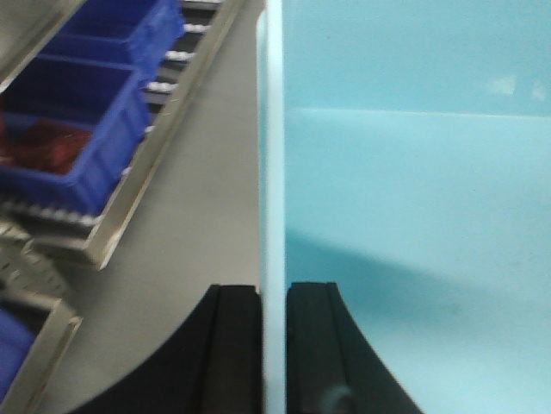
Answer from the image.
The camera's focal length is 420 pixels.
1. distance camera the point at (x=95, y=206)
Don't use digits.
One hundred ten centimetres.
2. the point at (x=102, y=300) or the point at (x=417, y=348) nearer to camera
The point at (x=417, y=348).
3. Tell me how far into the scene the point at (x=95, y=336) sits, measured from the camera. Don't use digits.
One hundred ten centimetres.
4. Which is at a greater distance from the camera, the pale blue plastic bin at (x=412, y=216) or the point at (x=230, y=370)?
The pale blue plastic bin at (x=412, y=216).
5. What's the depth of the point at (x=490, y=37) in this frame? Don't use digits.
Twenty-two centimetres.
